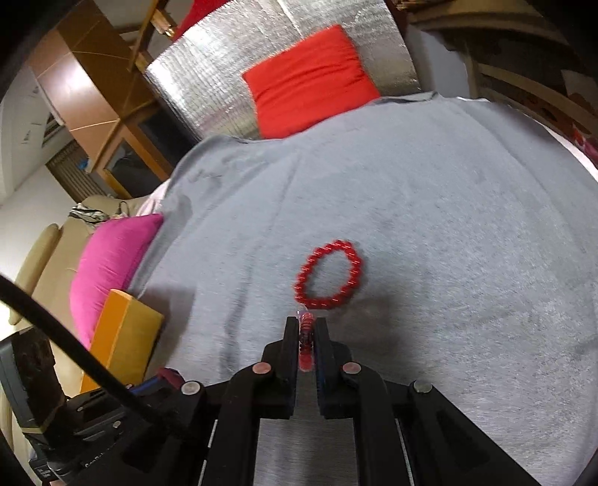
[request] Looking at this photo, what's the depth of the orange box? Answer in inches. Not visible? Then just say 'null'.
[reply] The range from the camera to the orange box is 9.3 inches.
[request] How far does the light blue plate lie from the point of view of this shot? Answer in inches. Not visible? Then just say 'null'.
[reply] null
[request] Find which of point [400, 297] and point [375, 195] lies farther from the camera.
[reply] Of point [400, 297] and point [375, 195], the more distant from the viewpoint is point [375, 195].
[request] Find the distance between point [234, 385] and the camera. Answer in inches.
[reply] The distance from the camera to point [234, 385] is 2.7 inches.
